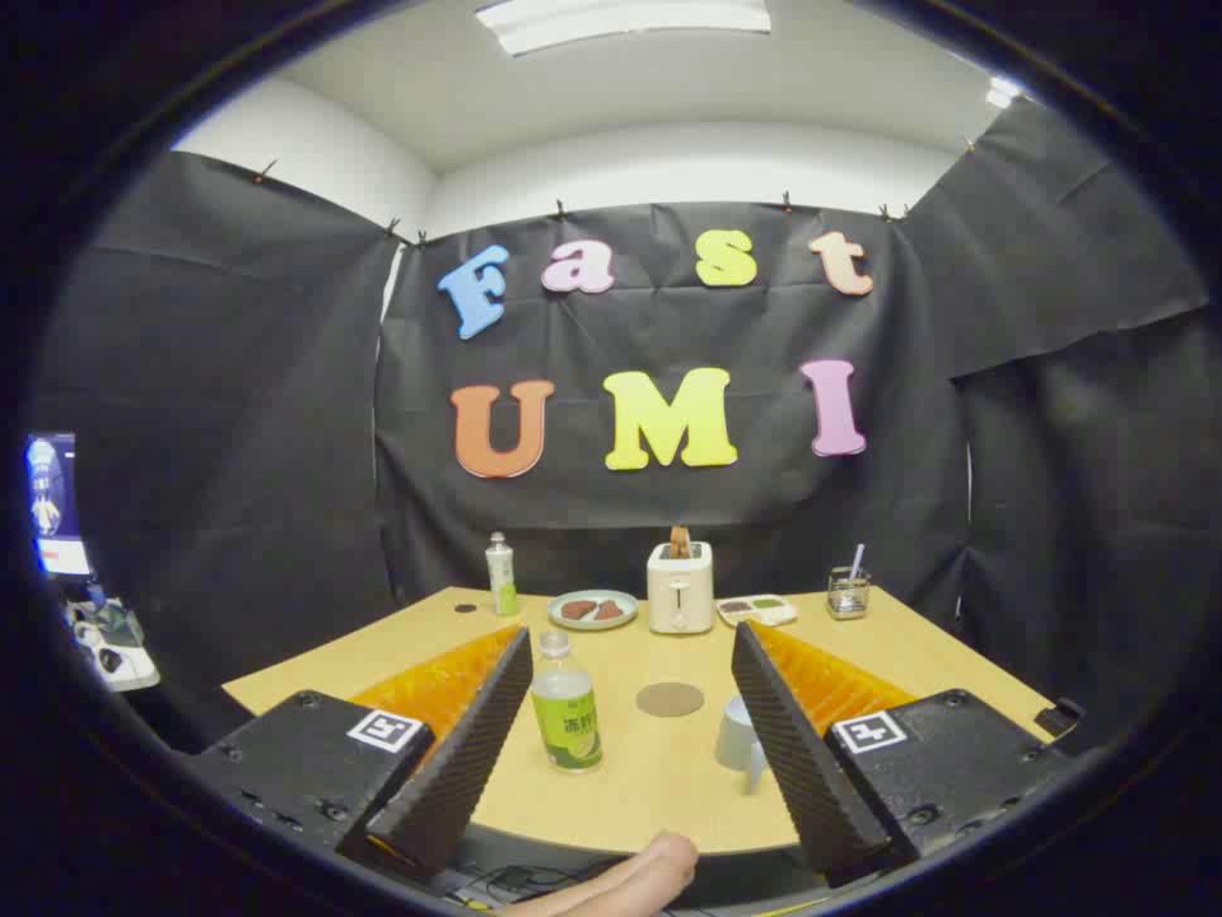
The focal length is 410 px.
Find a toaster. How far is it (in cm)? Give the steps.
Position in the image: (679, 589)
Endpoints: (647, 589), (712, 586)
Size in pixels = √((712 - 647)² + (589 - 586)²) = 65 px
Actual size ≈ 11.7 cm
Depth = focal length × actual size / size in pixels = 410 × 11.7 / 65 = 73.8 cm
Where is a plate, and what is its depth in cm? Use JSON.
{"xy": [592, 610], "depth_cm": 82.2}
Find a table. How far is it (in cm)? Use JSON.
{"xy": [934, 661], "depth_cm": 44.0}
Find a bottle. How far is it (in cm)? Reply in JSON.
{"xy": [565, 706], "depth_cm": 28.6}
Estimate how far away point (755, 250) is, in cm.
106.4
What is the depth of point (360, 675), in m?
0.421
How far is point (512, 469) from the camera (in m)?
1.066
